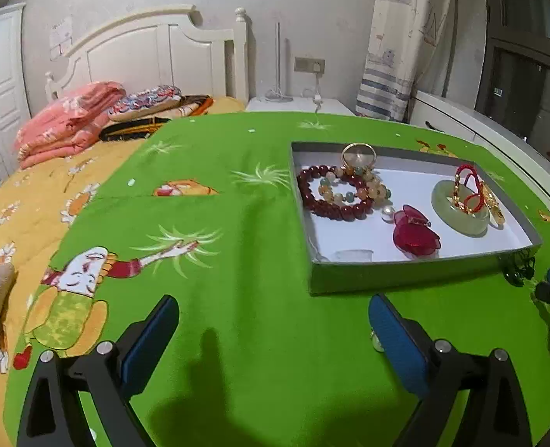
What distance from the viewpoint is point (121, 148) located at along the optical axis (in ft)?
2.630

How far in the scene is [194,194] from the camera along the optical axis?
23.5cm

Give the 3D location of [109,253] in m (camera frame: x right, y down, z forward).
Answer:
(-0.146, 0.025, 0.174)

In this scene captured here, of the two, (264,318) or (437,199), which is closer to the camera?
(264,318)

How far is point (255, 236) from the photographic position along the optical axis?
19.1cm

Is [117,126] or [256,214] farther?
[117,126]

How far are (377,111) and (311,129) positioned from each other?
82.8cm

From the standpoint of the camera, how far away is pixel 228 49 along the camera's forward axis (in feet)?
3.474

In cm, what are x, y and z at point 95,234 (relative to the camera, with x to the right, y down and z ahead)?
(-18.0, 0.9, 19.2)

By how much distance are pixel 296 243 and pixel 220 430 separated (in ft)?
0.468

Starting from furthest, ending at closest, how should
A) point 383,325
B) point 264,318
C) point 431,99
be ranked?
1. point 431,99
2. point 264,318
3. point 383,325

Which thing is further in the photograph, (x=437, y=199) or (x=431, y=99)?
(x=431, y=99)

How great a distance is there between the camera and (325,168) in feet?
0.831

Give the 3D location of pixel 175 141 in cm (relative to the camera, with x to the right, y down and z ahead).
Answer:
(-16.0, -13.3, 34.9)

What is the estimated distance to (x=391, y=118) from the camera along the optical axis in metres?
0.893

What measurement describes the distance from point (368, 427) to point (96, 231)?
27.7 cm

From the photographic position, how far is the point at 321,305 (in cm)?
14.6

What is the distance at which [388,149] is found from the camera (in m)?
0.261

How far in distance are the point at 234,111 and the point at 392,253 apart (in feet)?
3.648

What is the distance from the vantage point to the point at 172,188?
0.792 ft

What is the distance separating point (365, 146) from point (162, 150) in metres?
0.284

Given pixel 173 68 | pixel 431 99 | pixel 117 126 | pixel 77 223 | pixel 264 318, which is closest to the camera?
pixel 264 318

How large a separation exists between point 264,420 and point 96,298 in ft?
0.483
